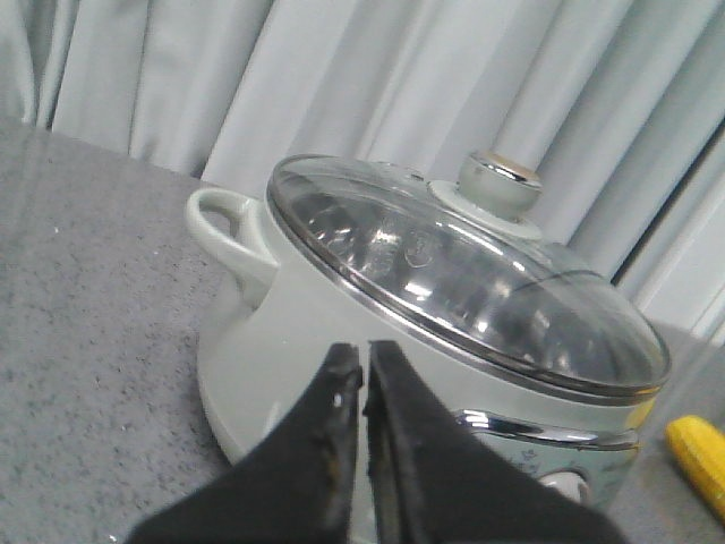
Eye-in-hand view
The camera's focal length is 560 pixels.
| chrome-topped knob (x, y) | <499, 185> |
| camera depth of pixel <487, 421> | 23.1 cm |
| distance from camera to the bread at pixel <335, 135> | Not visible |
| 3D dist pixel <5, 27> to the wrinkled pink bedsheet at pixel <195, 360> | Wrinkled pink bedsheet not visible |
